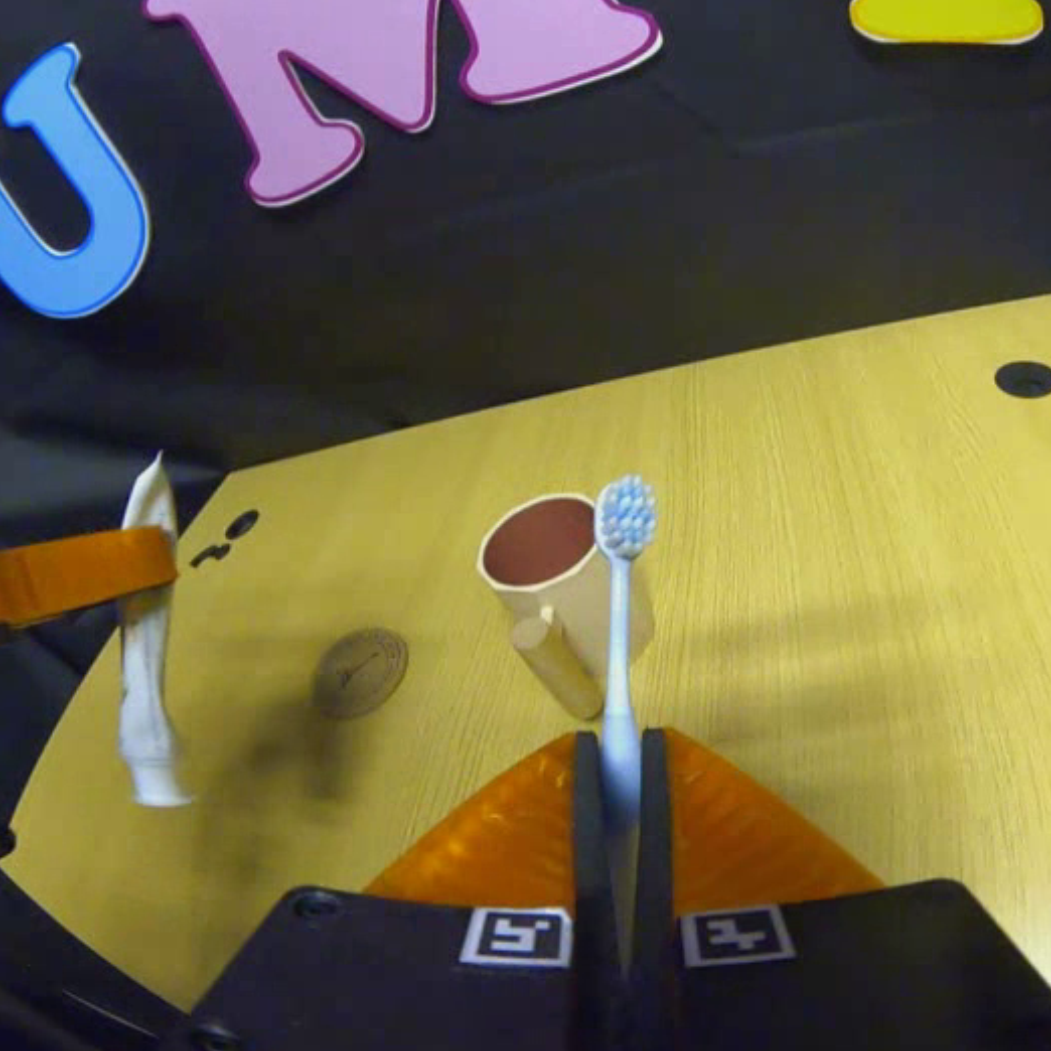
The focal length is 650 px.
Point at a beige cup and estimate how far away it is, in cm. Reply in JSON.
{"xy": [516, 556], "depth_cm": 38.0}
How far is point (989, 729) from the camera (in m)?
0.259
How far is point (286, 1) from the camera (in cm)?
34.0
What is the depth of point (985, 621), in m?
0.314
